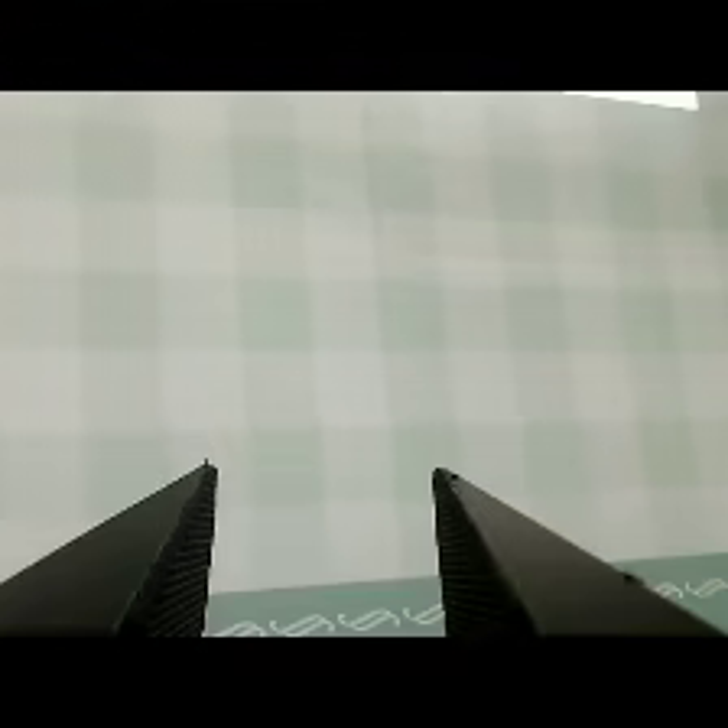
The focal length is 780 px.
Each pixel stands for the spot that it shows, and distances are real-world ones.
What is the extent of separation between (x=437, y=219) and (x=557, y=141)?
0.337 feet

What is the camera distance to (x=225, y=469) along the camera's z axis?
0.39 meters

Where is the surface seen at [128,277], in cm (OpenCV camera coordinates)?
(-10.5, -4.9, 38.9)

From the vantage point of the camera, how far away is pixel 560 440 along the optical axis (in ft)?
1.46

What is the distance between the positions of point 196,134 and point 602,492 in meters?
0.30

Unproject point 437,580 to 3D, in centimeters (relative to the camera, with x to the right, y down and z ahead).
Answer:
(5.1, 10.6, 40.6)

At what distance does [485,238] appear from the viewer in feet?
1.49

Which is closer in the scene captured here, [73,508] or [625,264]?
[73,508]

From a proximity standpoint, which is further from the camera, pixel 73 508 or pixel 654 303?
pixel 654 303

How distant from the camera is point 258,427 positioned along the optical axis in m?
0.40

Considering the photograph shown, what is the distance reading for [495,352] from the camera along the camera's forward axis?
1.450 ft

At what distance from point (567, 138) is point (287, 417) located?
0.25m

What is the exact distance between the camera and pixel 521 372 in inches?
17.50

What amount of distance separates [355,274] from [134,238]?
0.12m

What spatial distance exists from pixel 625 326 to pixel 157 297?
0.904 ft

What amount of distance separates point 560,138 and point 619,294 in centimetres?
10.4

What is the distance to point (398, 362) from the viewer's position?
42.3 centimetres

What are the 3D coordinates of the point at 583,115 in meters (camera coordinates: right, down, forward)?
(0.154, -0.165, 0.492)

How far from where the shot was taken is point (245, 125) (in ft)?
1.39

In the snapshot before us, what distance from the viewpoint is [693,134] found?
51.5 centimetres
